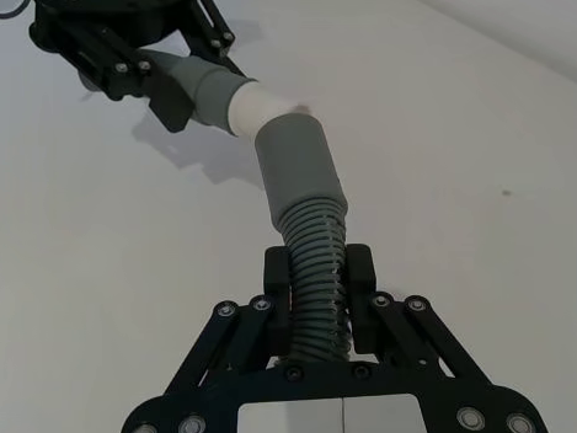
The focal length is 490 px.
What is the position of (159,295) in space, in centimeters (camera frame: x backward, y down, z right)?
(-25.6, 4.1, -6.7)

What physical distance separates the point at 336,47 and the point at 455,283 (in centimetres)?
23.6

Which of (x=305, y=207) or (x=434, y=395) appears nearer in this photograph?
(x=434, y=395)

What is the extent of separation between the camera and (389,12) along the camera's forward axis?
44.1 cm

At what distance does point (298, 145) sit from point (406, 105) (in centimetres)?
19.7

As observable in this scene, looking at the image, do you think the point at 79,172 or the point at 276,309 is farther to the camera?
the point at 79,172

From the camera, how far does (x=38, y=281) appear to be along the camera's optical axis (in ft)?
0.869

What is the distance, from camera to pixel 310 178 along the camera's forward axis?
17.3 cm

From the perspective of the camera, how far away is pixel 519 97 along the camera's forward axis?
0.350 m

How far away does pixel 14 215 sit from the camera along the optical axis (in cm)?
29.6

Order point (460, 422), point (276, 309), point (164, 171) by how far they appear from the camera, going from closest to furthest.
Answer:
point (460, 422) → point (276, 309) → point (164, 171)

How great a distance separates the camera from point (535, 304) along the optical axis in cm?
24.2

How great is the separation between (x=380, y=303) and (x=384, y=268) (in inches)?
4.49

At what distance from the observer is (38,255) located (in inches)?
10.86

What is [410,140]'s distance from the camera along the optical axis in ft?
1.060

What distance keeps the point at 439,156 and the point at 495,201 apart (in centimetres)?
4.7

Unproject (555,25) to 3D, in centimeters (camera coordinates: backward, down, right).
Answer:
(-38.1, -15.6, 21.7)

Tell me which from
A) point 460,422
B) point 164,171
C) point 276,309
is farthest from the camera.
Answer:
point 164,171

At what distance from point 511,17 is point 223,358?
1.324 ft

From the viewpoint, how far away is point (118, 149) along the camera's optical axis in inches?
12.99

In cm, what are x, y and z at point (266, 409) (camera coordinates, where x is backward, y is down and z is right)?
(-10.7, 4.2, -0.5)

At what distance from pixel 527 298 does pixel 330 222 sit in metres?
0.139
